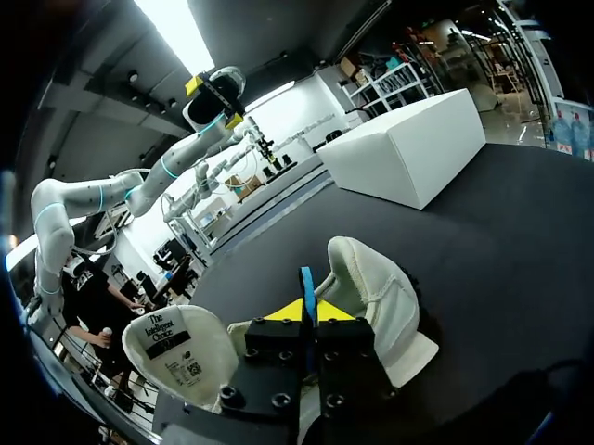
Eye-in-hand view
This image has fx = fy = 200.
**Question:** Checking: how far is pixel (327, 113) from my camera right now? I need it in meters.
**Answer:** 4.22

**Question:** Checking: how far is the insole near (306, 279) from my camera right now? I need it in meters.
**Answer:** 0.12

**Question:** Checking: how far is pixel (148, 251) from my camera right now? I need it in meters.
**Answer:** 4.02

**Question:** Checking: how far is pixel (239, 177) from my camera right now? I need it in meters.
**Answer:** 4.16

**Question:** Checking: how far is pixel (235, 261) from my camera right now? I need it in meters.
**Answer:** 0.64

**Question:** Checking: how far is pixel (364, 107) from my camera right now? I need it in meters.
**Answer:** 3.75

